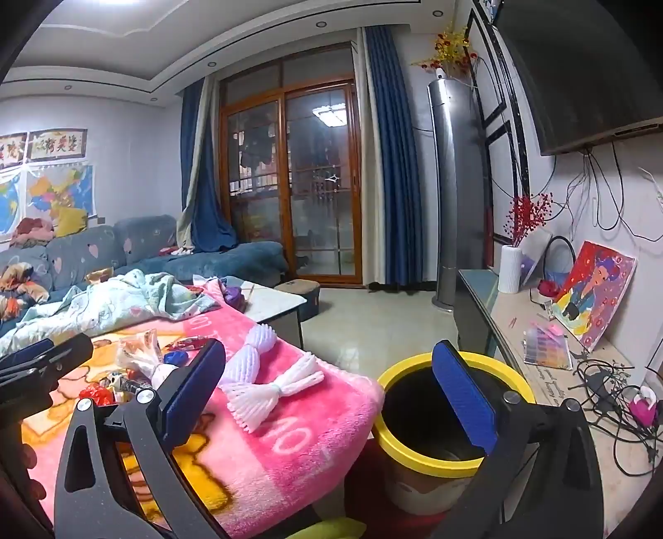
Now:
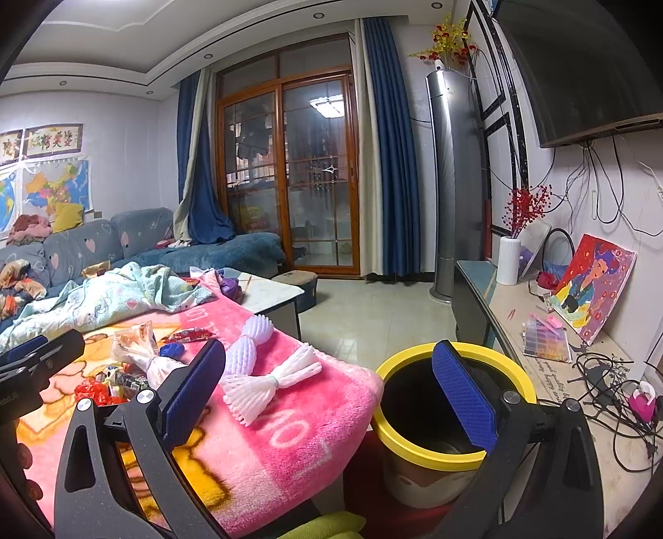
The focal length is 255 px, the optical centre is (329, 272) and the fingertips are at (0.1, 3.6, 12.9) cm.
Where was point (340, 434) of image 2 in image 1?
[341, 441]
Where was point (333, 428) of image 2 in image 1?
[335, 436]
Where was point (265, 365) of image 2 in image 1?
[269, 373]
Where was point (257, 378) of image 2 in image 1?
[260, 386]
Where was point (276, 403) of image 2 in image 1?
[279, 411]
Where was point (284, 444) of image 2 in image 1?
[286, 450]
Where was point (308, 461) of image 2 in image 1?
[309, 467]
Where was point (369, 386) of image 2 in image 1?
[370, 395]
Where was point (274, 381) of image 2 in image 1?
[277, 389]
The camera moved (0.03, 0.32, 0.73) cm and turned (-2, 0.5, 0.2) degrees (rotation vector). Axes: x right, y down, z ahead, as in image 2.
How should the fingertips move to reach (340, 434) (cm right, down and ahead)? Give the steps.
Same point in image 1: (341, 441)
Lens distortion: too large to triangulate
Estimated depth ≈ 23.8 cm
Right of the camera ≈ 1.2 cm
Down from the camera ≈ 17.8 cm
From the fingertips = (right, down, depth) - fingertips = (1.2, 17.8, 23.8) - (0.1, 3.6, 12.9) = (1.1, 14.2, 10.9) cm
Between the fingers? no
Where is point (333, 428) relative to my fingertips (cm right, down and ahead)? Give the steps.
Same point in image 1: (335, 436)
Lens distortion: too large to triangulate
Estimated depth ≈ 23.9 cm
Right of the camera ≈ 0.5 cm
Down from the camera ≈ 17.0 cm
From the fingertips = (right, down, depth) - fingertips = (0.5, 17.0, 23.9) - (0.1, 3.6, 12.9) = (0.4, 13.4, 11.0) cm
Between the fingers? no
